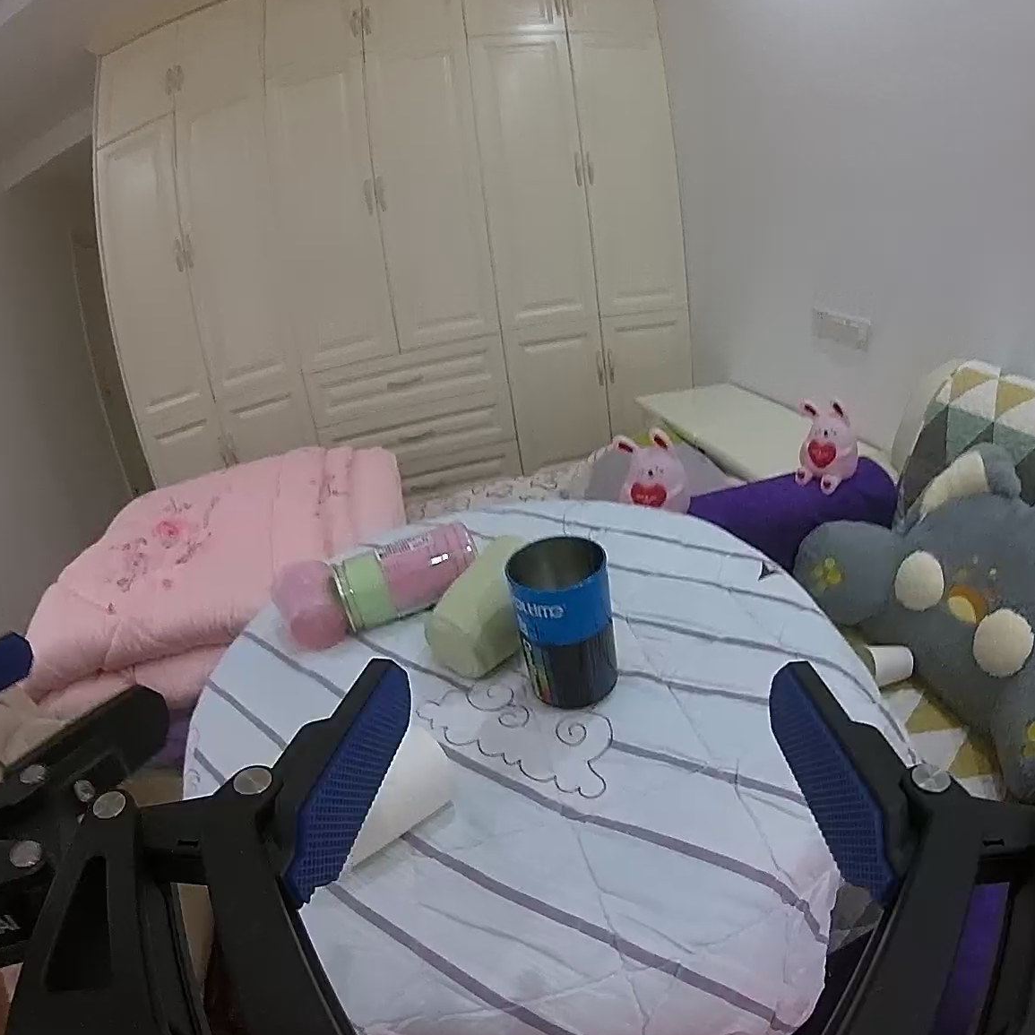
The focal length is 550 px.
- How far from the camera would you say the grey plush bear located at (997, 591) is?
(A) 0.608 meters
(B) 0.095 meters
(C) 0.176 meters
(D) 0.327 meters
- A
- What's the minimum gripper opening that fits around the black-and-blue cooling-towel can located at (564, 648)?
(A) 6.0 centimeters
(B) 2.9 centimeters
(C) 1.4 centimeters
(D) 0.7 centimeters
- A
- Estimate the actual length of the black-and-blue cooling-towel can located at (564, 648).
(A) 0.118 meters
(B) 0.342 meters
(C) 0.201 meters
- A
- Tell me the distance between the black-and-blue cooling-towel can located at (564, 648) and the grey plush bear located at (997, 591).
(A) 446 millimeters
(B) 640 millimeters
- B
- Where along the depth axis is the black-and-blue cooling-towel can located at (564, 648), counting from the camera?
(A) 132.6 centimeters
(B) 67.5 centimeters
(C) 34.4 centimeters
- C
